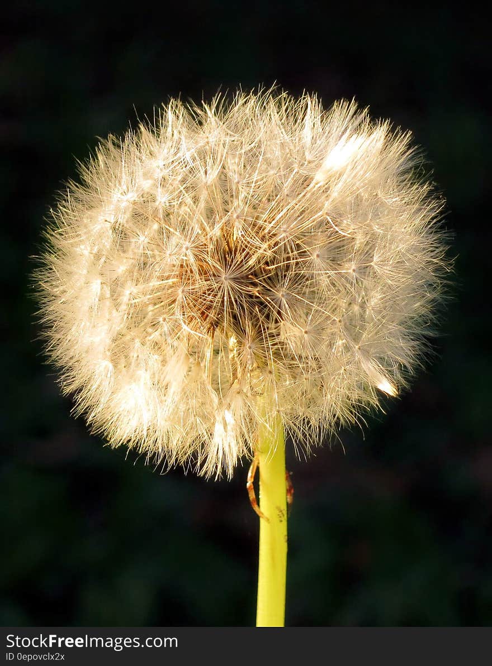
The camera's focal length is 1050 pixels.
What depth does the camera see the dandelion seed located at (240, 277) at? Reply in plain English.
The dandelion seed located at (240, 277) appears at a camera distance of 10.8 centimetres.
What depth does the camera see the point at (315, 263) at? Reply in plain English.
The point at (315, 263) appears at a camera distance of 10.8 centimetres.
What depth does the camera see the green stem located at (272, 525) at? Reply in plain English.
The green stem located at (272, 525) appears at a camera distance of 11.1 centimetres.
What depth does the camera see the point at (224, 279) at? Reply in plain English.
The point at (224, 279) appears at a camera distance of 10.7 centimetres.
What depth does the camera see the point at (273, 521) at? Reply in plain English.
The point at (273, 521) appears at a camera distance of 11.1 centimetres.
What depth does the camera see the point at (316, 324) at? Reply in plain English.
The point at (316, 324) appears at a camera distance of 10.9 centimetres.
